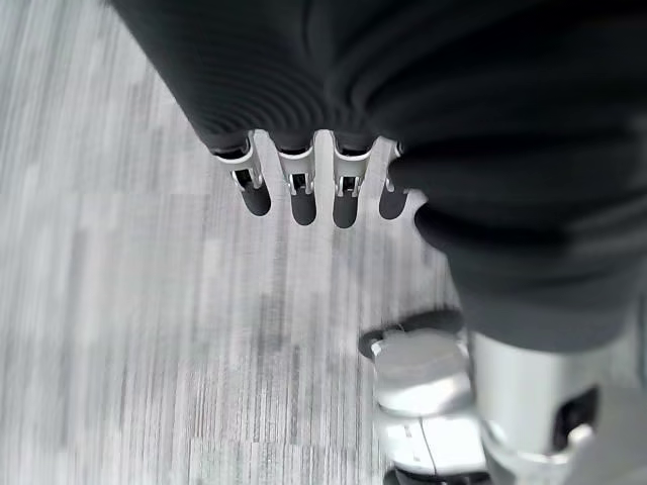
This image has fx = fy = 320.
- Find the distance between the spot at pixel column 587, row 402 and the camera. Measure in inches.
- 4.0 in
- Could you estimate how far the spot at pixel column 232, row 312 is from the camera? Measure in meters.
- 0.600 m
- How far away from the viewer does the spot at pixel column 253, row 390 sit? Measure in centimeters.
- 58.8 cm
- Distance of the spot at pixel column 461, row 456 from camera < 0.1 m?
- no
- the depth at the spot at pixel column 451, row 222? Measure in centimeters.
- 7.0 cm
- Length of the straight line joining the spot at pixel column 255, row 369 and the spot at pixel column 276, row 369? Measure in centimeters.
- 4.0 cm
